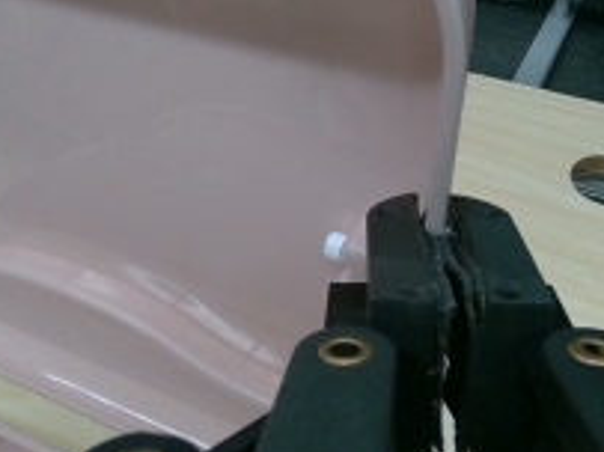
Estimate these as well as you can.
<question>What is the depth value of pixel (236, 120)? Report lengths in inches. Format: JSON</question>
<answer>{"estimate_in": 6.2}</answer>
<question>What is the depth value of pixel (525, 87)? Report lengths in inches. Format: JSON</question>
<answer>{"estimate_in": 19.4}</answer>
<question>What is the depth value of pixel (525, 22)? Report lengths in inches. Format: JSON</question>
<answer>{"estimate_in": 65.0}</answer>
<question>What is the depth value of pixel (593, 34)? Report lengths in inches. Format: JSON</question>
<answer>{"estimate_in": 62.8}</answer>
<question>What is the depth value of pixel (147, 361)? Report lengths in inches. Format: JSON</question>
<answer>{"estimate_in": 7.8}</answer>
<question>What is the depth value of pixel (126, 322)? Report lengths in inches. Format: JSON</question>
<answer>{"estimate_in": 7.8}</answer>
